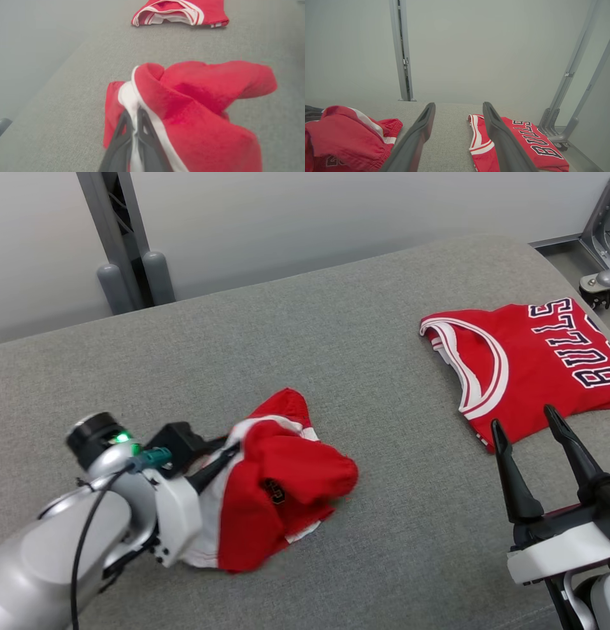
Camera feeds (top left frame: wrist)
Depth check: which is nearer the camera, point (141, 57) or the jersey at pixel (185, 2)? point (141, 57)
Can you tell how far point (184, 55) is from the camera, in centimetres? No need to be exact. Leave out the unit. 26
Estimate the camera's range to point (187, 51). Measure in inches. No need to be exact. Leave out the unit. 11
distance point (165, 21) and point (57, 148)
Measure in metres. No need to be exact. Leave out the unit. 0.31
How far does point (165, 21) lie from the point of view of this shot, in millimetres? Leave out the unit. 350
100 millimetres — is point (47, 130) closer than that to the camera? no
